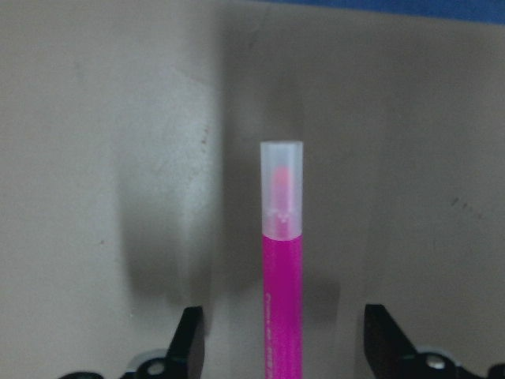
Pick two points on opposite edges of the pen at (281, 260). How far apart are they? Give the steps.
Real size ≈ 1.5 cm
Opposite edges: (263, 260), (301, 260)
Size in pixels = 301 - 263 = 38 px
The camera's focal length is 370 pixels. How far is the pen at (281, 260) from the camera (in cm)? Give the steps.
Distance from the camera = focal length · real size / size in pixels = 370 · 1.5 / 38 = 14.6 cm
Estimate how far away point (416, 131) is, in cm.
14.1
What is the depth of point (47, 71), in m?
0.131
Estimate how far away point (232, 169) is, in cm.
14.1
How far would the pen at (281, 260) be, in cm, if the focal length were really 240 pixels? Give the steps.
Distance from the camera = focal length · real size / size in pixels = 240 · 1.5 / 38 = 9.5 cm
